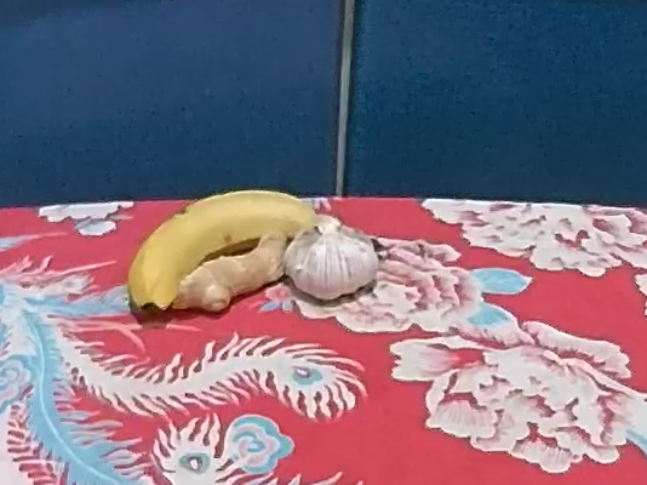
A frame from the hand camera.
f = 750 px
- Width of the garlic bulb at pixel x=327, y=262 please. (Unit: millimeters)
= 52
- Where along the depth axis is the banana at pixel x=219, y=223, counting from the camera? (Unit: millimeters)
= 452
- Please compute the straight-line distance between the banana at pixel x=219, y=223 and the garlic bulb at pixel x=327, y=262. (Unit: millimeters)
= 84
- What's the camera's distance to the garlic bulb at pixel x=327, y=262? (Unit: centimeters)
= 42.4
